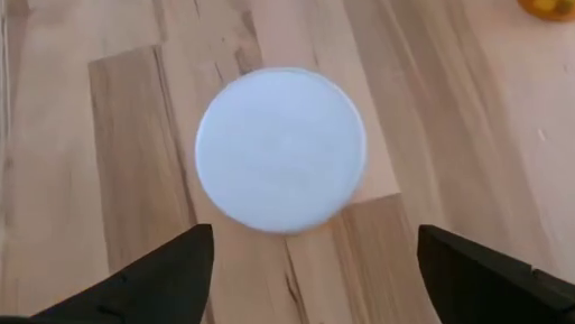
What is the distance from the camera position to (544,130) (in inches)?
5.92

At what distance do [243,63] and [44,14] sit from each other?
11.6 cm

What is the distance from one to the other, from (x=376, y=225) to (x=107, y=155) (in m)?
0.127

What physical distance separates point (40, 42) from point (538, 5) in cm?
24.0

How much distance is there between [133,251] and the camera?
15.8 centimetres

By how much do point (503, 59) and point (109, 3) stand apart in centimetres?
19.4

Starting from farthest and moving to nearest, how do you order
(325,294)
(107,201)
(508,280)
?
(107,201) > (325,294) > (508,280)

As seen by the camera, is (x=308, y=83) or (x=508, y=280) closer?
(x=508, y=280)

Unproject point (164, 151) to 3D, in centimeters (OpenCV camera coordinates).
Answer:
(-5.7, -0.5, 16.8)

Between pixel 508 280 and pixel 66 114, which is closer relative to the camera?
pixel 508 280

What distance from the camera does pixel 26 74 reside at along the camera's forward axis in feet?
0.614

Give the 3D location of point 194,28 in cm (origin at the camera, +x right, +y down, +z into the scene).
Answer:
(-4.6, -6.6, 18.2)

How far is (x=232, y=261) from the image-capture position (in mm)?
152

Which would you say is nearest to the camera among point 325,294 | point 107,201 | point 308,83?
point 308,83

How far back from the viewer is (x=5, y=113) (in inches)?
7.20

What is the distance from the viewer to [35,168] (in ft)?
0.569

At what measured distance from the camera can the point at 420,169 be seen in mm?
152

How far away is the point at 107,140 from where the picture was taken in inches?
6.79

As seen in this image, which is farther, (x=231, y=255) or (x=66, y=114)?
(x=66, y=114)

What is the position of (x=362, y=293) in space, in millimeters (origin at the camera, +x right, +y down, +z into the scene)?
(30, 52, 143)

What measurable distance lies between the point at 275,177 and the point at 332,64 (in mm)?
96

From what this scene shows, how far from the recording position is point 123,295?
0.209 feet

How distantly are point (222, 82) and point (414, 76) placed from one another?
87 mm
